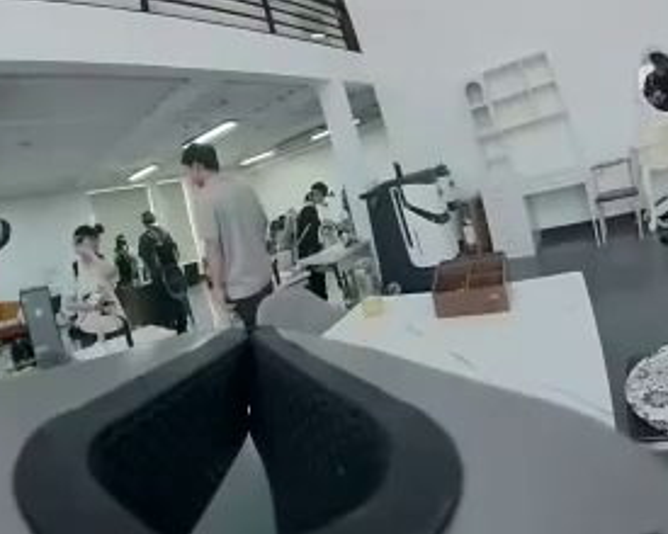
**Question:** If you measured from the camera, how much farther would the box at pixel x=472, y=285 be than the table at pixel x=506, y=350?
**Answer:** ~0.7 feet

**Question:** Which has the larger depth value, the spot at x=489, y=30 or the spot at x=66, y=86?
**Answer:** the spot at x=489, y=30

**Question:** Give me the depth of the spot at x=552, y=200.
**Answer:** ~12.3 feet

**Question:** what is distance of the spot at x=319, y=256 to the camera
**Answer:** ~12.5 feet

**Question:** Estimate depth: the spot at x=394, y=76.
**Answer:** ~13.5 feet

**Question:** Depth to the spot at x=3, y=292, please.
**Answer:** ~15.4 feet

**Question:** How far is the spot at x=54, y=258 from where the picture was taken?
**Answer:** ~17.2 feet

